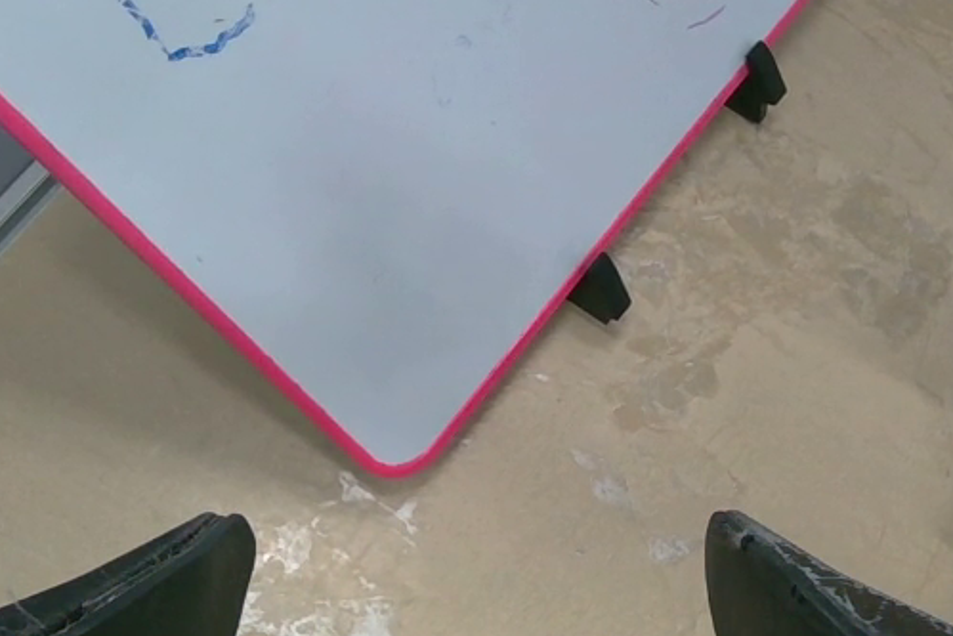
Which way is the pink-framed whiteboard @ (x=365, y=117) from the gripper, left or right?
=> left
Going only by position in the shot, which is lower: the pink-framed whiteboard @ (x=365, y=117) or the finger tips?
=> the finger tips
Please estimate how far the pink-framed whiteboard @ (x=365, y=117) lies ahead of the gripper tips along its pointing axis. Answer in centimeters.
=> 18
